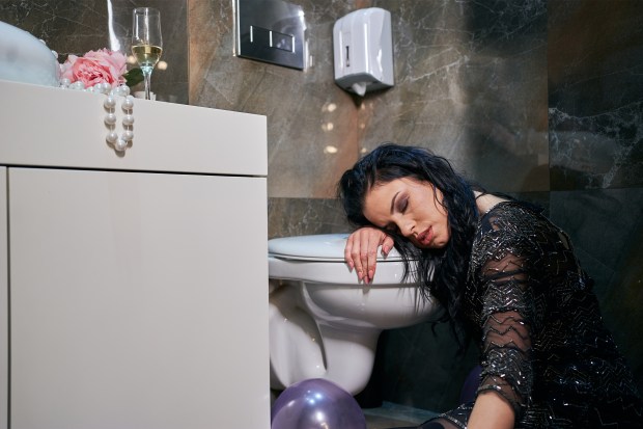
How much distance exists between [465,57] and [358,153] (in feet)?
1.68

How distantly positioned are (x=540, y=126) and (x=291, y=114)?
29.7 inches

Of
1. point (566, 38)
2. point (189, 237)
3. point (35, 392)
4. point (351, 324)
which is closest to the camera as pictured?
point (35, 392)

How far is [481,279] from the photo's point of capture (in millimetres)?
1019

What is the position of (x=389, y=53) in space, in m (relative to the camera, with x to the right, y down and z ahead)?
(0.23, -0.54, 1.99)

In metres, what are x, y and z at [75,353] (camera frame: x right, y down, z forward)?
(-0.38, 0.21, 0.92)

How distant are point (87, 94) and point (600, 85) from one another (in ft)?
4.15

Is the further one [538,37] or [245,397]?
[538,37]

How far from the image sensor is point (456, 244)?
117 centimetres

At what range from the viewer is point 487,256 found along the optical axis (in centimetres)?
99

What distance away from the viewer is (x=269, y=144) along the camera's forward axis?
184cm

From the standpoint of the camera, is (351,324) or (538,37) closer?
(351,324)

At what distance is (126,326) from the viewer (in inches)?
38.3

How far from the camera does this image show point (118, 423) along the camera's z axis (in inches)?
38.1

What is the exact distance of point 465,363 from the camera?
1.80 metres

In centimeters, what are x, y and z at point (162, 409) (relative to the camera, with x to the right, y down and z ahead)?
(-27, 33, 102)

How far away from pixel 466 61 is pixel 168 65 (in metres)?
0.89

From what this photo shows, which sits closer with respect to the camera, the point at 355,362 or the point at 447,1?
the point at 355,362

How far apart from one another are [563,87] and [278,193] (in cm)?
87

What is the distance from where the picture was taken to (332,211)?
2.03 meters

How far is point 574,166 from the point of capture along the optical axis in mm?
1601

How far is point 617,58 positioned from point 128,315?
1330 mm

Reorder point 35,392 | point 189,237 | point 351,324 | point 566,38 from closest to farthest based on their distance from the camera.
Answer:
point 35,392
point 189,237
point 351,324
point 566,38
